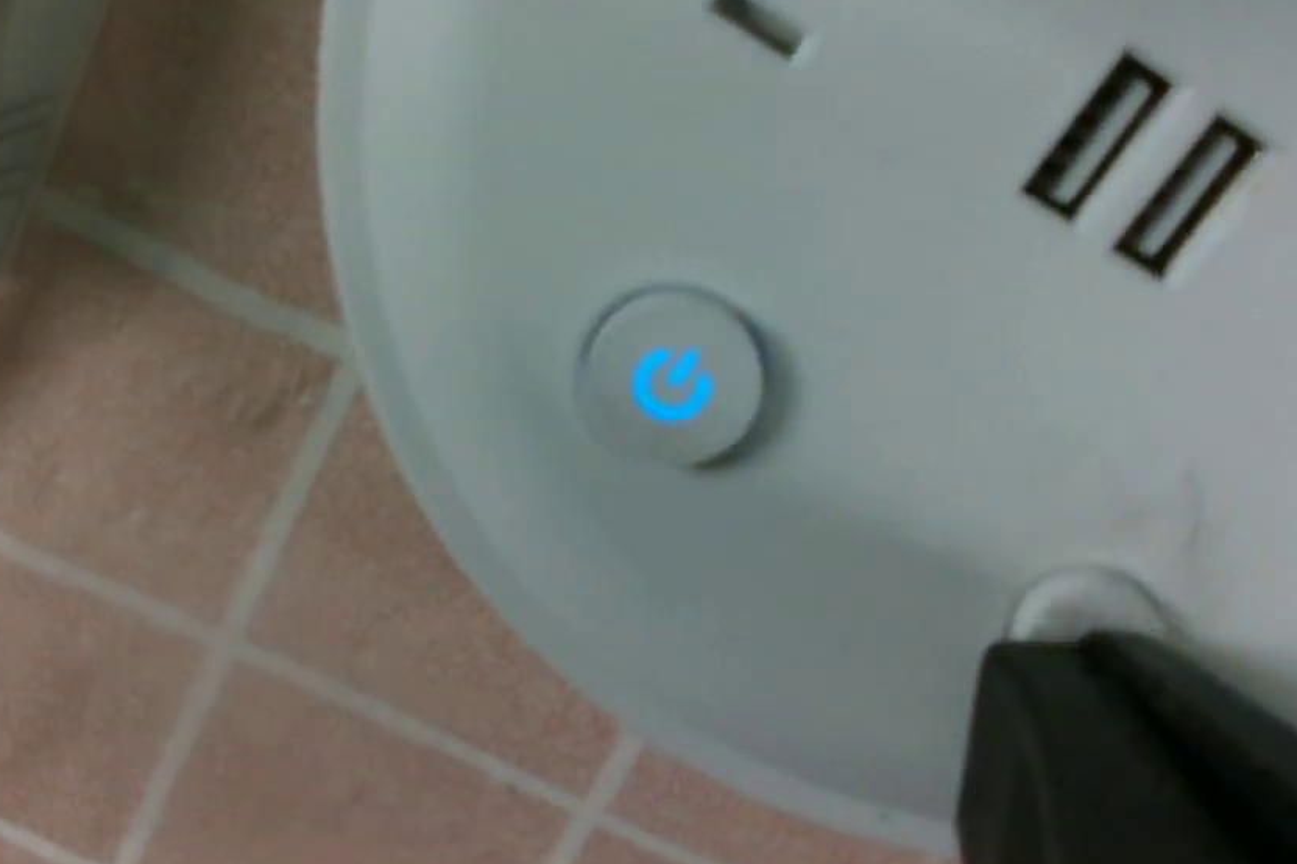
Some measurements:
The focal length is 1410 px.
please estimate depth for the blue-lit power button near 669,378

11.7cm.

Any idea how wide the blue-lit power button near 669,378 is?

1.5cm.

